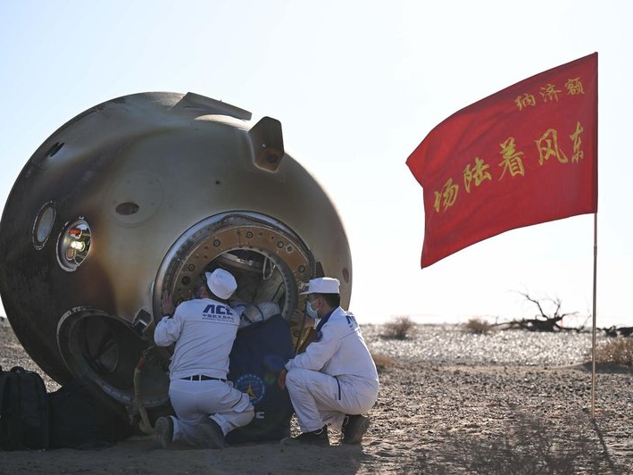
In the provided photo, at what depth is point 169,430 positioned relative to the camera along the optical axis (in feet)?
23.8

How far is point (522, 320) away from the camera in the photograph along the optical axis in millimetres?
29175

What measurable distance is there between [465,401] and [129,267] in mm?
5349

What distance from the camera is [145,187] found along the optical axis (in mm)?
7591

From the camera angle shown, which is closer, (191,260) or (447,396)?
(191,260)

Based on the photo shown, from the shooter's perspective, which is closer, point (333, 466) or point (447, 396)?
point (333, 466)

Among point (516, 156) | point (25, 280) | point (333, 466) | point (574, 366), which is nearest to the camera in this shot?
point (333, 466)

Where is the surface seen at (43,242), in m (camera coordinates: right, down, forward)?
(-2.21, 0.04, 7.91)

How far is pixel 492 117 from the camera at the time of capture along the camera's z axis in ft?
34.3

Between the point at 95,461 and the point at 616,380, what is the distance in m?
8.77

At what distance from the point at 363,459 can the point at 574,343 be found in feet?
56.0

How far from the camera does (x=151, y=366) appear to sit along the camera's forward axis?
8.02 meters

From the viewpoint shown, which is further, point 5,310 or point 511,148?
point 511,148

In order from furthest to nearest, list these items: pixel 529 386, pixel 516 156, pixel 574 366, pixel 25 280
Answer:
pixel 574 366
pixel 529 386
pixel 516 156
pixel 25 280

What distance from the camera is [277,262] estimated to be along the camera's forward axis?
785 centimetres

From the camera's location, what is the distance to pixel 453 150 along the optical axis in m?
10.7

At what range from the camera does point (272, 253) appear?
777 centimetres

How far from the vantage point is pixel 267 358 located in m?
7.77

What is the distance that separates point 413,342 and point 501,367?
6.69 meters

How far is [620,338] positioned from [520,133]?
25.9 feet

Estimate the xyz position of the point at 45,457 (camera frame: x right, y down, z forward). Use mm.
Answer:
(-1958, 1588, 7042)

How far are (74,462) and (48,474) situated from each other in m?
0.47

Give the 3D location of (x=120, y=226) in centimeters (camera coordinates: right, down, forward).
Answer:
(-149, -8, 743)
